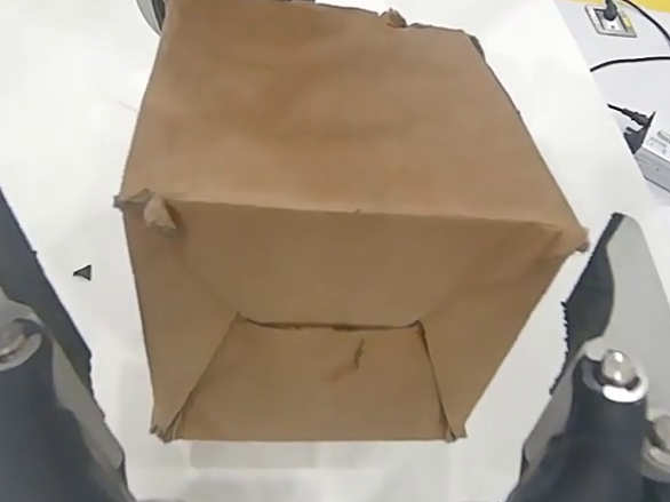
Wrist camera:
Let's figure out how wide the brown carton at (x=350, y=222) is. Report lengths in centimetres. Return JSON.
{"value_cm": 7.6}

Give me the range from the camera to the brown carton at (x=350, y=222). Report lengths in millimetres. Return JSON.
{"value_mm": 90}

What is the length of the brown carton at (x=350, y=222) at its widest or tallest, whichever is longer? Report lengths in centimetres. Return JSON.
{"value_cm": 10.8}

